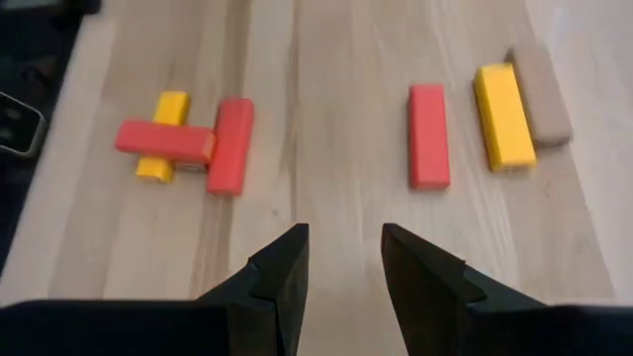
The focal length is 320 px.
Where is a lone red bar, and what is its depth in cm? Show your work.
Position in the image: (428, 133)
Edges: (407, 137), (447, 136)
Span in the image = sqrt((447 - 407)**2 + (137 - 136)**2) = 40 px
True span ~ 2.6 cm
Depth = focal length * true span / span in the image = 320 * 2.6 / 40 = 20.8 cm
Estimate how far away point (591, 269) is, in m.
0.187
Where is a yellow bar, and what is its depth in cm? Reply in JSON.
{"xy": [502, 115], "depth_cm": 21.2}
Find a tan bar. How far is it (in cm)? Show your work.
Position in the image: (539, 96)
Edges: (523, 100), (559, 87)
Span in the image = sqrt((559 - 523)**2 + (100 - 87)**2) = 38 px
True span ~ 2.5 cm
Depth = focal length * true span / span in the image = 320 * 2.5 / 38 = 21.1 cm
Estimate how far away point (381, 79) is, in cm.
25.3
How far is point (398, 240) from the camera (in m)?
0.088
